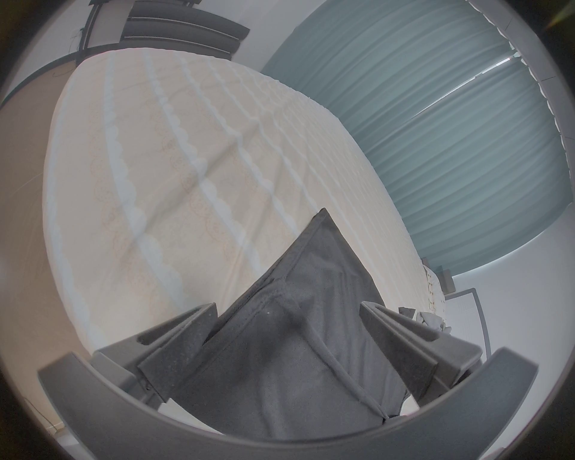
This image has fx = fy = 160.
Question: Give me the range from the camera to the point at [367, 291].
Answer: Approximately 25.6 centimeters.

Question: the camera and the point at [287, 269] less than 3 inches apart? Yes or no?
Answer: no

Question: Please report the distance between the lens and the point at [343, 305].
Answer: The depth is 20.1 centimeters.

